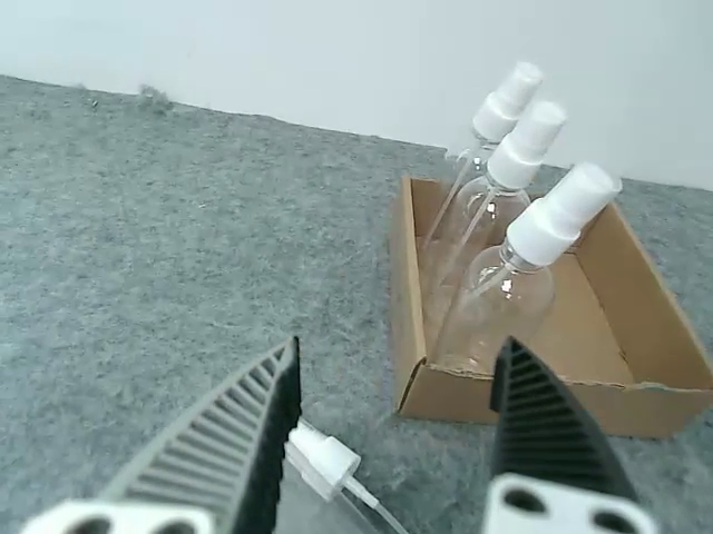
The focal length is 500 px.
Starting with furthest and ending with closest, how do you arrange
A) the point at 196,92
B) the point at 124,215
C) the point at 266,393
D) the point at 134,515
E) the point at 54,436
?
the point at 196,92
the point at 124,215
the point at 54,436
the point at 266,393
the point at 134,515

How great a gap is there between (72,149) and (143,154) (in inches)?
2.17

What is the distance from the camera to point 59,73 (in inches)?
20.59

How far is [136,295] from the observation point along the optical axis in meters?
0.316

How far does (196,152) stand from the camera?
44.2cm

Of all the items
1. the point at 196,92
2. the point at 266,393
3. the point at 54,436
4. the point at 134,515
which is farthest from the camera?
the point at 196,92

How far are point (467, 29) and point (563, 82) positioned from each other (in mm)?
112

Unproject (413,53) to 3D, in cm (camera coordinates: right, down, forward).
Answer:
(5.7, -20.9, 48.3)

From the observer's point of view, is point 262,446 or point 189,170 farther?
point 189,170

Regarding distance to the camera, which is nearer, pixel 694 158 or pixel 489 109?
pixel 489 109

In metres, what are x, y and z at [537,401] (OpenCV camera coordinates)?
(0.036, 0.025, 0.098)

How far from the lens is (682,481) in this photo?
264mm

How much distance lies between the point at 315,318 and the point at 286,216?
11.1cm

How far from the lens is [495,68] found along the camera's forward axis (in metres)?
0.484

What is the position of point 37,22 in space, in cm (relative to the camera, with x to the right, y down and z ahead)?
(-30.9, -24.3, 48.8)

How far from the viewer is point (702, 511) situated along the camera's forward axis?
253mm

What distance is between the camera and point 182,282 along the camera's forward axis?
0.328 metres

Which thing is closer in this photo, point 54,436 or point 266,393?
point 266,393

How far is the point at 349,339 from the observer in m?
0.311

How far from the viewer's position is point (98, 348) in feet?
0.935

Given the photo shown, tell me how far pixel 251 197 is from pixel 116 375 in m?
0.184

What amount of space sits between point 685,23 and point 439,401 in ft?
1.401

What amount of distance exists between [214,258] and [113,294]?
0.068 metres
